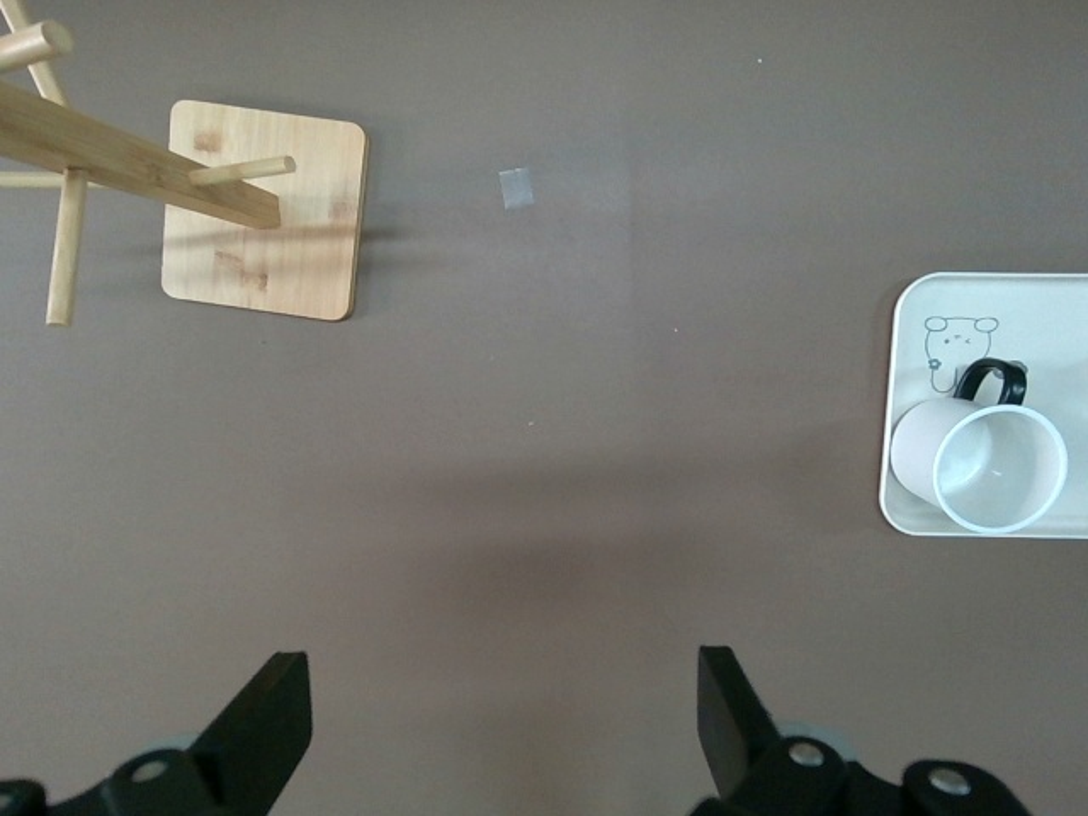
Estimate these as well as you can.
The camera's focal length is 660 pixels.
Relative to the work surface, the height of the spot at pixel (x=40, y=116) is 26.2 centimetres.
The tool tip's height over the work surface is 40.5 centimetres.
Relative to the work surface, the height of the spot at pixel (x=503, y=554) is 0.0 centimetres.
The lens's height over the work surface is 55.9 centimetres.
